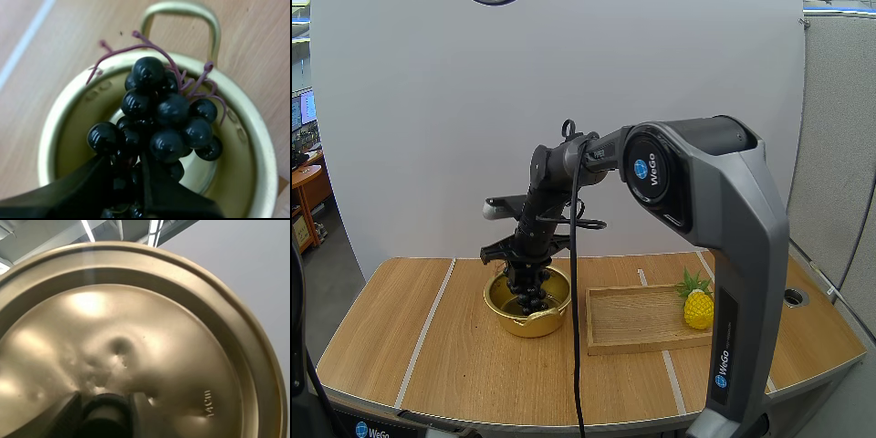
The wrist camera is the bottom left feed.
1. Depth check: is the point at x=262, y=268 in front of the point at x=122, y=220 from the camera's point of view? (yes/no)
yes
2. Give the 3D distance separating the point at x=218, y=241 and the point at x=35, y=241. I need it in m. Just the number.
2.590
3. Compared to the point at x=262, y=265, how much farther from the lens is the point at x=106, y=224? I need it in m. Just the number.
2.477
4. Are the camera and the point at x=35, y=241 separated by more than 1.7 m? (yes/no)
yes
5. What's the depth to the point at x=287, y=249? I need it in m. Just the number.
0.491
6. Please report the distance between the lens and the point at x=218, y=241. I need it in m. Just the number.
0.513
